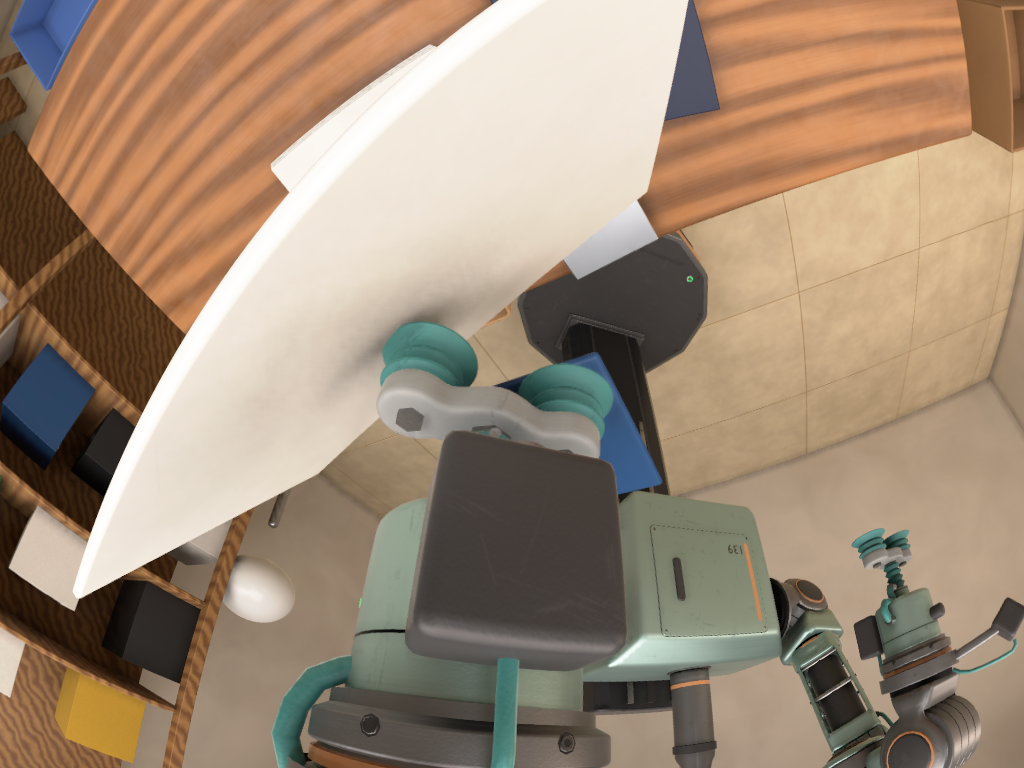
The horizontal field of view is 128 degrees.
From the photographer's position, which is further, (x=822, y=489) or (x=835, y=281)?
(x=822, y=489)

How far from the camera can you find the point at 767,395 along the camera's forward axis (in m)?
1.846

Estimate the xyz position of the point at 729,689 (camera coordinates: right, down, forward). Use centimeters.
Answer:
(99.4, 139.6, 160.1)

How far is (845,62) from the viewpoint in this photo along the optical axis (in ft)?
1.144

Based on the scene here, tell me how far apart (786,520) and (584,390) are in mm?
2414

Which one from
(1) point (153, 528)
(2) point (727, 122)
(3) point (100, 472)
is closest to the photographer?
(1) point (153, 528)

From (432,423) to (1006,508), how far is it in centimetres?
278.2

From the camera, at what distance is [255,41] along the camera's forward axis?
0.375 metres

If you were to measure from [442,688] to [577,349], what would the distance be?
1178 millimetres

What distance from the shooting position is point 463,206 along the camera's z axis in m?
0.096

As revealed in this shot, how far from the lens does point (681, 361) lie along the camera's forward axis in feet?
5.693

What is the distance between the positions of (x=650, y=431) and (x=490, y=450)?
1050mm

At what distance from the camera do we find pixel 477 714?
0.197ft

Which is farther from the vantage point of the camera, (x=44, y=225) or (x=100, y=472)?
(x=44, y=225)

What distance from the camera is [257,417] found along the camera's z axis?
4.55 inches

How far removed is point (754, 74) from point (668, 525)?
627 millimetres

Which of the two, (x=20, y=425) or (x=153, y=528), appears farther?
(x=20, y=425)

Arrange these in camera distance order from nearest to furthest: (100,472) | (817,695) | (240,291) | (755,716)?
(240,291) < (817,695) < (100,472) < (755,716)

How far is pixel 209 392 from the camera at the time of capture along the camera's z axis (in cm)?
8.2

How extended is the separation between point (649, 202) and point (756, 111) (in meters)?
0.183

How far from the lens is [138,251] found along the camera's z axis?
0.576 meters

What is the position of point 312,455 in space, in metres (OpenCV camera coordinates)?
(-0.101, 0.036, 0.214)

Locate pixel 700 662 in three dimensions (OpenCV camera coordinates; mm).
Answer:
(268, 397, 530)
